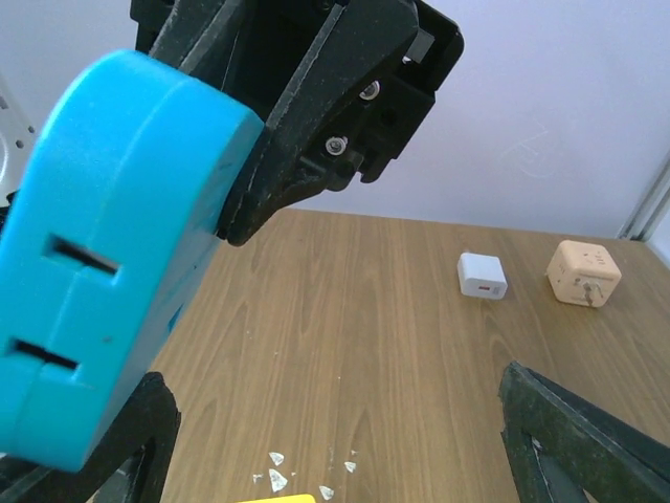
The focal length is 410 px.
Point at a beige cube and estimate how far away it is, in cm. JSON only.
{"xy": [582, 271], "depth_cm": 46.4}
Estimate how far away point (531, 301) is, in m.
0.49
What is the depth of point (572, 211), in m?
0.66
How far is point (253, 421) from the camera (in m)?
0.35
